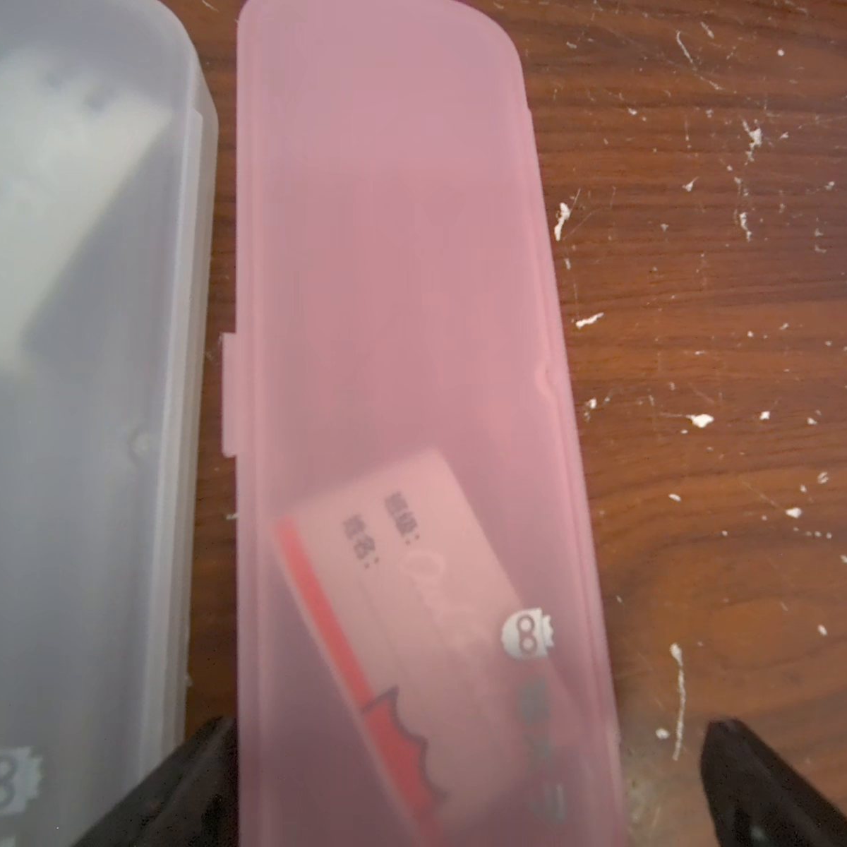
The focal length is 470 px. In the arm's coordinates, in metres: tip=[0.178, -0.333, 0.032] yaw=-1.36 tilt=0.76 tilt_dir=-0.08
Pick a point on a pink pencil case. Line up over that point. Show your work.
Pink pencil case: pixel (397, 133)
Going straight down, the gripper lands at: (468, 708)
Error right in the picture: about -0.024 m
Error up in the picture: about 0.134 m
Picture right, in the arm's axes = (cos(yaw), sin(yaw)) = (cos(-1.36), sin(-1.36)) = (0.209, -0.978)
Picture up, in the arm's axes = (-sin(yaw), cos(yaw)) = (0.978, 0.209)
Move = error right * picture right + error up * picture up = -0.024 * (0.209, -0.978) + 0.134 * (0.978, 0.209) = (0.126, 0.051) m
New position = tip + move = (0.178, -0.333) + (0.126, 0.051) = (0.304, -0.282) m
Length of the move = sqrt(0.126^2 + 0.051^2) = 0.136 m
Lined up to begin with (within 0.02 m)? 0.136 >= 0.02, so no
